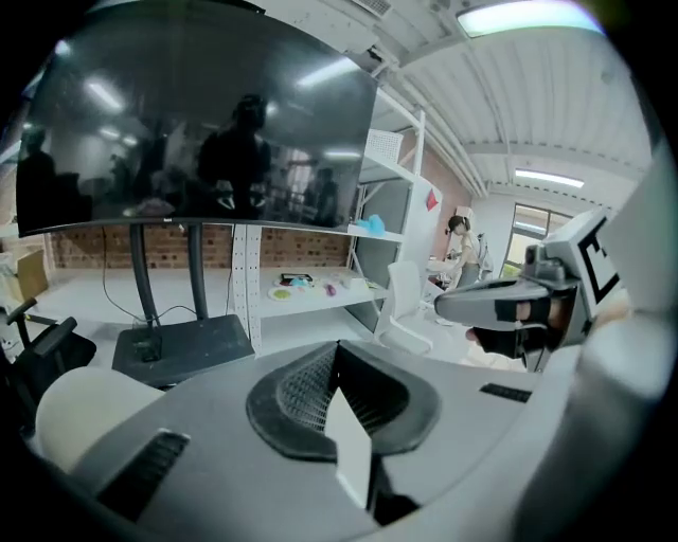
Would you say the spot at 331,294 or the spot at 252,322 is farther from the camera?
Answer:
spot at 331,294
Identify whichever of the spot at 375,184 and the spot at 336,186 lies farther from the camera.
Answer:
spot at 375,184
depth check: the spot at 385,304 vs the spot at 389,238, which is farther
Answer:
spot at 385,304
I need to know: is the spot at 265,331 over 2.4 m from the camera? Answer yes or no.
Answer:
No.
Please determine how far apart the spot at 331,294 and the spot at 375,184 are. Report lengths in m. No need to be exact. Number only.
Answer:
0.99
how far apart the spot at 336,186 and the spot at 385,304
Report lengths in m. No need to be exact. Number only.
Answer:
0.94
